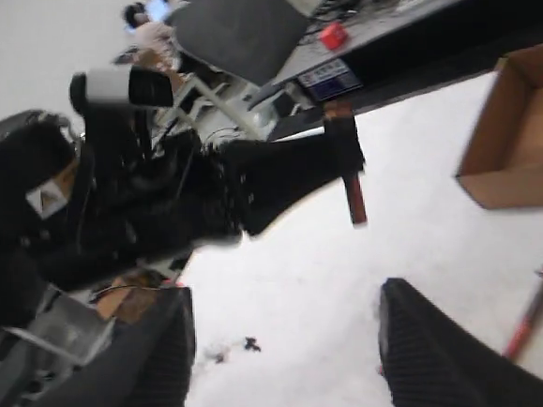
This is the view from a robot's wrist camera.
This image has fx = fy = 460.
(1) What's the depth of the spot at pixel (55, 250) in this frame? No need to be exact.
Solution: Estimated at 28 centimetres.
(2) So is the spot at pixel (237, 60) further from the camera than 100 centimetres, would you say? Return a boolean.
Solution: true
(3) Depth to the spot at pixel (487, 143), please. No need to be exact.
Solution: Roughly 42 centimetres.
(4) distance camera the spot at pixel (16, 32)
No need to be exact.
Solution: The spot at pixel (16, 32) sits about 284 centimetres away.
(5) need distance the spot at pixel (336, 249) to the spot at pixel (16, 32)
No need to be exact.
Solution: They're about 304 centimetres apart.
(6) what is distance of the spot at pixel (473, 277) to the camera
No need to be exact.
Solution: 38 centimetres, roughly.
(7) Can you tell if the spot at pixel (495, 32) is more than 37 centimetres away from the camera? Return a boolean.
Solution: true
